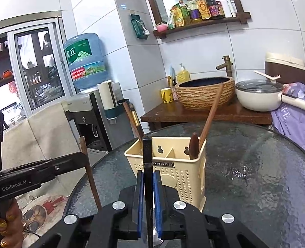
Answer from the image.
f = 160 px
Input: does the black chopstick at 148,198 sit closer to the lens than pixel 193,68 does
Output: yes
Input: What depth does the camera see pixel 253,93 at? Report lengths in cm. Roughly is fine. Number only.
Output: 63
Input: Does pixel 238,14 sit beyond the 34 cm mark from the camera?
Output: yes
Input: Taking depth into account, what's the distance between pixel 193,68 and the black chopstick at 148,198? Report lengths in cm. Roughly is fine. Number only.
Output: 123
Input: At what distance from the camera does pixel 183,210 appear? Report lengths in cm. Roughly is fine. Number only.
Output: 7
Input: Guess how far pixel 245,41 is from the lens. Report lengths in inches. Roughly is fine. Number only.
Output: 34
